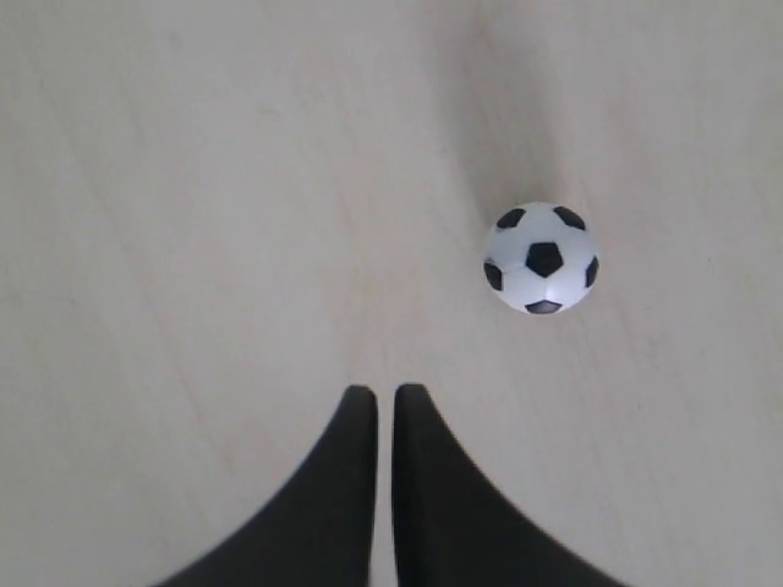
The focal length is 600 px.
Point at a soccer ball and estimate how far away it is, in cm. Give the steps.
Location: (542, 251)
Edge pixels: (486, 252), (598, 264)
Apparent span = √((598 - 486)² + (264 - 252)²) = 113 px
Physical span ≈ 3.2 cm
Depth = focal length × physical span / apparent span = 600 × 3.2 / 113 = 17.0 cm
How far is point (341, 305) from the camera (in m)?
0.214
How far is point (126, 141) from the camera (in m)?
0.216
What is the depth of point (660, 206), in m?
0.200
